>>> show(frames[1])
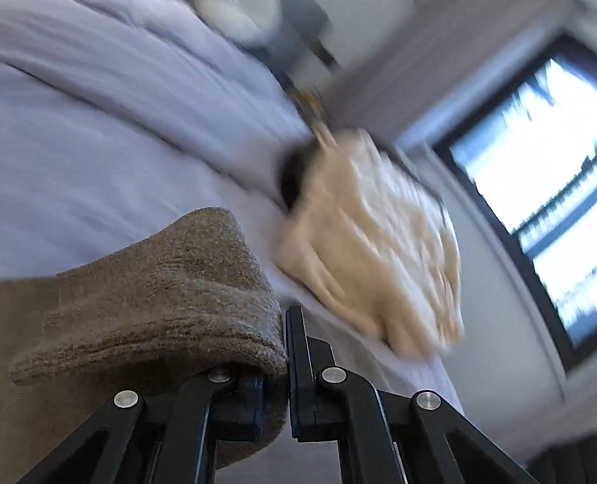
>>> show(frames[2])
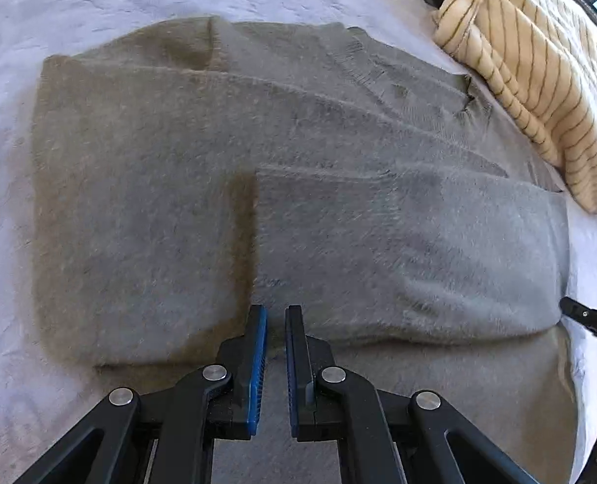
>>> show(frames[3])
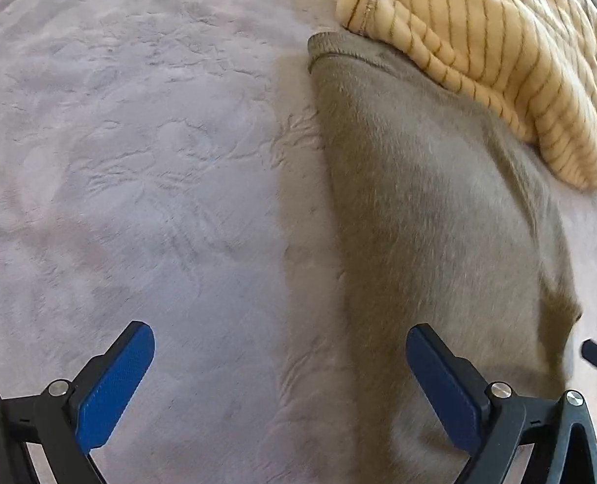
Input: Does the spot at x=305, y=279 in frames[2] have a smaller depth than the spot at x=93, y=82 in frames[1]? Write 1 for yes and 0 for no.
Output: 1
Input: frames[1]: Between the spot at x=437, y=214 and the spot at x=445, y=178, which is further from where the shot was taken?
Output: spot at x=445, y=178
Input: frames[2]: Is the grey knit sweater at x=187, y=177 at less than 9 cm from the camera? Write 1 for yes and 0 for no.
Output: 0
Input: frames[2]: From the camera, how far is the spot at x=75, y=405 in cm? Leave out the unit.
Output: 9
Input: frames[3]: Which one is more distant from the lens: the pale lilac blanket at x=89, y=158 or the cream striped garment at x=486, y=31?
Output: cream striped garment
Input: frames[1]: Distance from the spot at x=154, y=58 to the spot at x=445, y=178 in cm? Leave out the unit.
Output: 120
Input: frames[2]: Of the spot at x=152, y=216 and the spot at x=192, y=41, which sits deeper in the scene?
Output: spot at x=192, y=41
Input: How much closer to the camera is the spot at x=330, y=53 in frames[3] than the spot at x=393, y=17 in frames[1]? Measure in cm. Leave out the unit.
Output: 105
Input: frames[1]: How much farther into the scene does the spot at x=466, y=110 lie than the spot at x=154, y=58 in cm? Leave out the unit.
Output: 79
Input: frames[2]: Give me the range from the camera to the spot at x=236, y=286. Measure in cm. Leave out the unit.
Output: 13
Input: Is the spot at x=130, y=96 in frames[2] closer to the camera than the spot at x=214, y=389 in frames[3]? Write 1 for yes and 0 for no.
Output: 1
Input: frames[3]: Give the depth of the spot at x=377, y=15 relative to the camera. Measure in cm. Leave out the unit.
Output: 24
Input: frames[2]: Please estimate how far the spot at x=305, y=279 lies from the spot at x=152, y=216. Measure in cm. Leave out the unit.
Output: 7
